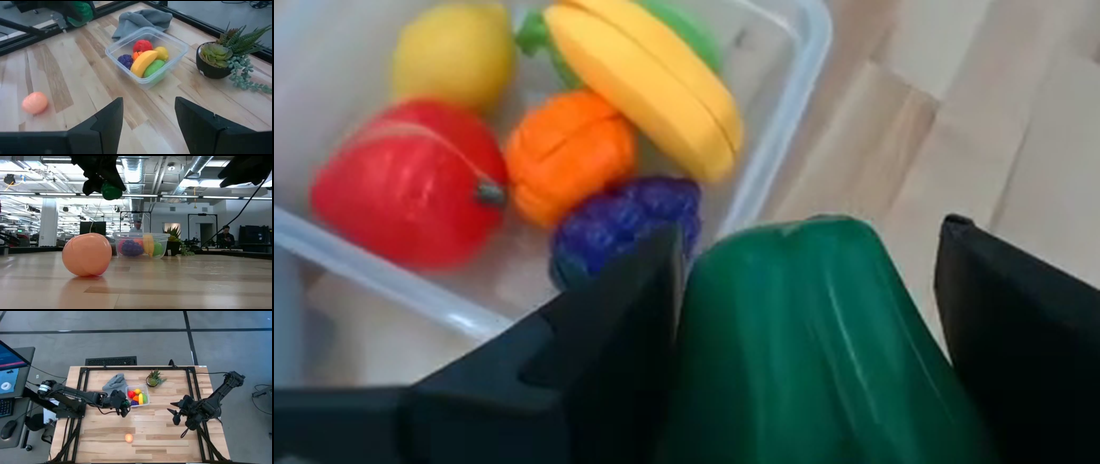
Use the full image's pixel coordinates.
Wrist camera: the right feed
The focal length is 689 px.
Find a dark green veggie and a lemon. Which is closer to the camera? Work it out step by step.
Dark green veggie: at (813, 360), depth ≈ 7.9 cm
Lemon: at (455, 58), depth ≈ 25.8 cm
Depths: 7.9 < 25.8
Closer to the camera: dark green veggie
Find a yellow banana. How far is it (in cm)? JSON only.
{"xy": [656, 81], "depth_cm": 24.0}
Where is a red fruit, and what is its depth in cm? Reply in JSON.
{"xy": [406, 187], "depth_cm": 22.0}
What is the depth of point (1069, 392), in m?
0.07
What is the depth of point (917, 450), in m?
0.07
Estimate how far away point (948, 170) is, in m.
0.33
